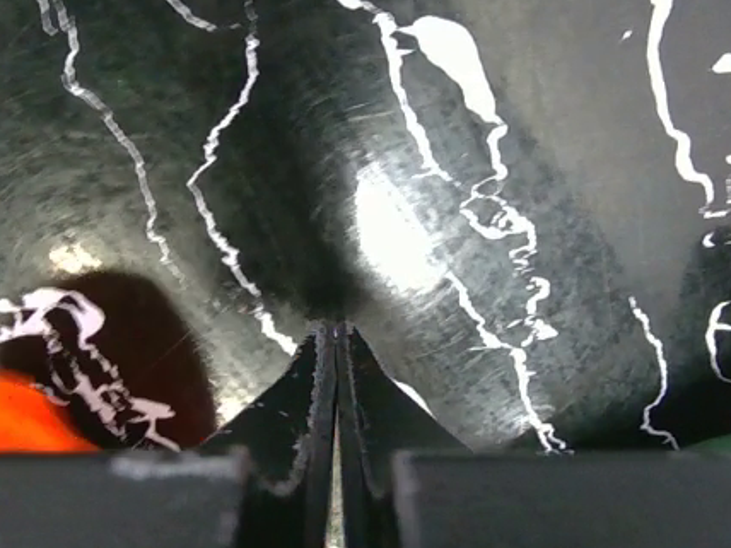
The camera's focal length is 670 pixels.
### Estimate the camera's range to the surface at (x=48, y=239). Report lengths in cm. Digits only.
13.8

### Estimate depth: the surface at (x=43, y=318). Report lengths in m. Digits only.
0.145

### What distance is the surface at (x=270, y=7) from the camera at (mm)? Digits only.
126

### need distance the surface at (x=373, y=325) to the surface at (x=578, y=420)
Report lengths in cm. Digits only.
6.6

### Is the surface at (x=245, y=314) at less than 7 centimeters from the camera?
nope

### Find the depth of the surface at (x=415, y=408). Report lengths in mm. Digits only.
97

